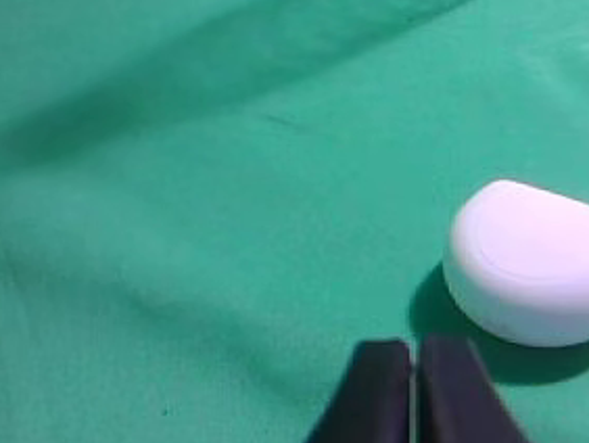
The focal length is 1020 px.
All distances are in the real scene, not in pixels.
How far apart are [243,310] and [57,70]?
0.574ft

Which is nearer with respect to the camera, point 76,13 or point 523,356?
point 523,356

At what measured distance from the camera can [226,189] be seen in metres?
0.369

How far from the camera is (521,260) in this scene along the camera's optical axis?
0.892 feet

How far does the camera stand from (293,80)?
1.313 ft

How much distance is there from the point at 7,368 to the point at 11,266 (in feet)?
0.146

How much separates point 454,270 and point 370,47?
142mm

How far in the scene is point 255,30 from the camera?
1.413ft

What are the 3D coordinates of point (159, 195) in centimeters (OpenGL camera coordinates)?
(-4.8, 1.0, -37.7)

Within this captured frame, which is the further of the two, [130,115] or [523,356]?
[130,115]

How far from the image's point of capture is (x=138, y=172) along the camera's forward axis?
389 mm

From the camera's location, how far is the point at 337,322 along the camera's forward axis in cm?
31.5

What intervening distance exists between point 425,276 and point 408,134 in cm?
6.6

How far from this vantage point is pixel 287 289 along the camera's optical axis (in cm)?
32.9

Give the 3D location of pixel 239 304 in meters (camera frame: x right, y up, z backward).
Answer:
(-0.017, -0.026, -0.330)

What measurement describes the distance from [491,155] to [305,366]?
98 millimetres

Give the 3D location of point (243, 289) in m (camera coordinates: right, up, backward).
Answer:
(-0.016, -0.022, -0.334)

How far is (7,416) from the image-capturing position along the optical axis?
33.0 cm

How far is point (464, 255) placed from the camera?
283 millimetres

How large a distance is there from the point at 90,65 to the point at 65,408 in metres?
0.173
